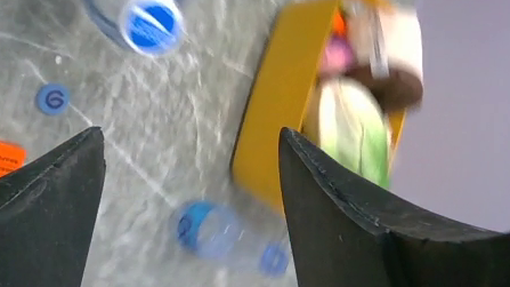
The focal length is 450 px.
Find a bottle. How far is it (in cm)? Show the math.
Location: (211, 231)
Endpoints: (224, 263), (239, 218)
Size in pixels = √((239 − 224)² + (263 − 218)²) = 47 px
Physical size ≈ 5.4 cm
Distance = focal length × physical size / size in pixels = 450 × 5.4 / 47 = 51.7 cm
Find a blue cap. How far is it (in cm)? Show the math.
Location: (54, 97)
Endpoints: (37, 99), (69, 99)
Size in pixels = 69 − 37 = 32 px
Physical size ≈ 3.2 cm
Distance = focal length × physical size / size in pixels = 450 × 3.2 / 32 = 45.0 cm
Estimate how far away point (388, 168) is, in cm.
55.8
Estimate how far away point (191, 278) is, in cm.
60.4
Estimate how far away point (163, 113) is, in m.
0.547
